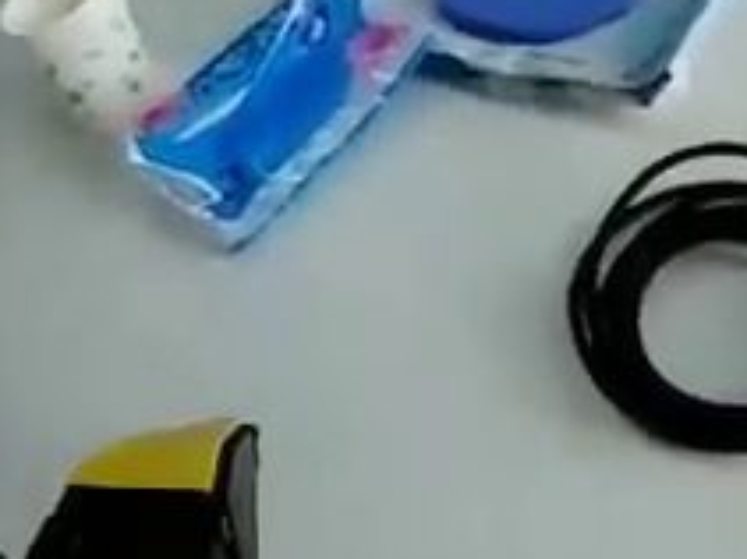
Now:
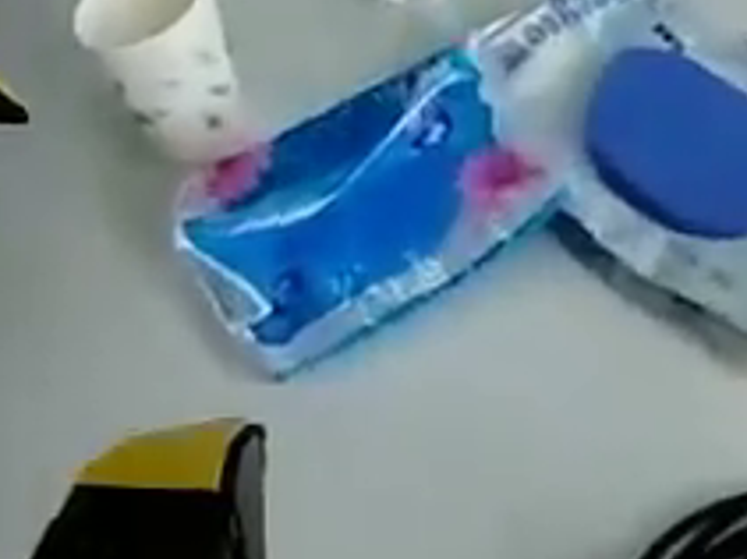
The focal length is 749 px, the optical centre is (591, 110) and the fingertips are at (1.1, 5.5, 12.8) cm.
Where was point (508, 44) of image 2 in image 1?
out of view
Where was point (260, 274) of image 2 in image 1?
[205, 169]
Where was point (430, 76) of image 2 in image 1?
out of view
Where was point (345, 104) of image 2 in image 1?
[235, 43]
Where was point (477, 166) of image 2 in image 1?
[357, 44]
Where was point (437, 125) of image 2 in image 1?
[318, 19]
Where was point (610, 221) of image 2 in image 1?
[472, 49]
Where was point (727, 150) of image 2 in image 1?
out of view
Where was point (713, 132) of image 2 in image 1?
out of view
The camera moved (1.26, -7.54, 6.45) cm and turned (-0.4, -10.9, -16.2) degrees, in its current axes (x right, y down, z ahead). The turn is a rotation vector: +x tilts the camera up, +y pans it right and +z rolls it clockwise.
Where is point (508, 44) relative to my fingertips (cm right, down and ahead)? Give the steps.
In image 1: out of view, so can't triangulate
Depth ≈ 33.6 cm
Right of the camera = (x - centre x) × depth / focal length = (508 - 591) × 33.6 / 749 = -3.7 cm
Down from the camera = (y - centre y) × depth / focal length = (44 - 110) × 33.6 / 749 = -3.0 cm
Offset = (right, down, depth) - fingertips = (-3.7, -3.0, 33.6) - (1.1, 5.5, 12.8) = (-4.8, -8.5, 20.8) cm
Would closing now pinch that exact spot? no
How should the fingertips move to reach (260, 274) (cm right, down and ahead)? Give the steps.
In image 1: (205, 169)
Lens distortion: too large to triangulate
Depth ≈ 24.7 cm
Right of the camera ≈ -12.0 cm
Down from the camera ≈ 5.9 cm
Offset = (right, down, depth) - fingertips = (-12.0, 5.9, 24.7) - (1.1, 5.5, 12.8) = (-13.1, 0.4, 11.9) cm
Would closing now pinch that exact spot? no
